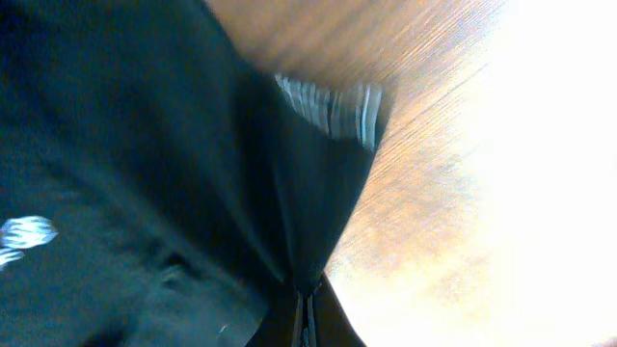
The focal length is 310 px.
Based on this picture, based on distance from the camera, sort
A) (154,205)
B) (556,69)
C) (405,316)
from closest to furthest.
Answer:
(556,69) < (154,205) < (405,316)

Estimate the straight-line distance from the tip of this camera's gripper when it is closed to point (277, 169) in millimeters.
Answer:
125

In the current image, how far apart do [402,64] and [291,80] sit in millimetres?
68

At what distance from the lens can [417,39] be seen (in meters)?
0.183

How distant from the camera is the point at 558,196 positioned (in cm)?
20.7

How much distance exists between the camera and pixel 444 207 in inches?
8.49

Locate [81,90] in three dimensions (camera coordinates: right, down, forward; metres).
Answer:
(-0.149, -0.055, 0.202)

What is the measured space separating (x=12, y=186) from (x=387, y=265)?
0.278 m

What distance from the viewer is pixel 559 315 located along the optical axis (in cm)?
23.7

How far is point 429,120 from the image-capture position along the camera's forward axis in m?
0.198

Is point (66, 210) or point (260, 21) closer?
point (260, 21)

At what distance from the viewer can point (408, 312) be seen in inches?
9.68

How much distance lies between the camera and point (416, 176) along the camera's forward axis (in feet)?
0.689

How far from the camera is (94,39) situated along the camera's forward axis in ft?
0.628

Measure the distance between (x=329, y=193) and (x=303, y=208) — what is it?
22 millimetres

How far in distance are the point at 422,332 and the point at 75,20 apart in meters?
0.328

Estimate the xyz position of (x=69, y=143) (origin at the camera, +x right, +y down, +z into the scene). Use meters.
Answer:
(-0.165, -0.021, 0.213)

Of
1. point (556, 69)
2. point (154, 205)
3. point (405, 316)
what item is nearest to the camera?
point (556, 69)

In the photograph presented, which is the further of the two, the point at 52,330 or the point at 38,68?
the point at 52,330

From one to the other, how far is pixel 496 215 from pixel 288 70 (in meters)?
0.171

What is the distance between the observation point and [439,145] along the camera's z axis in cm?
20.2

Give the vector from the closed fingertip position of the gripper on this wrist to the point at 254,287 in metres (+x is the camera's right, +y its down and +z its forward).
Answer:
(-0.042, 0.056, 0.150)

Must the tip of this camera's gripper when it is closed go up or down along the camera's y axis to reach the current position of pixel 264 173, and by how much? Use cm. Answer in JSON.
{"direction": "up", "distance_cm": 3.4}

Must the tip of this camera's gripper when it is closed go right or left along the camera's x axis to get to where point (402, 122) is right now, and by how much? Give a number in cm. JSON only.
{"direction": "right", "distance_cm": 6.0}

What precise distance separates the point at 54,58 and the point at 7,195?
10.9cm

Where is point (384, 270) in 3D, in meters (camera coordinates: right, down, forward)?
(0.056, 0.073, 0.235)

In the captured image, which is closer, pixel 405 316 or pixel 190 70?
pixel 190 70
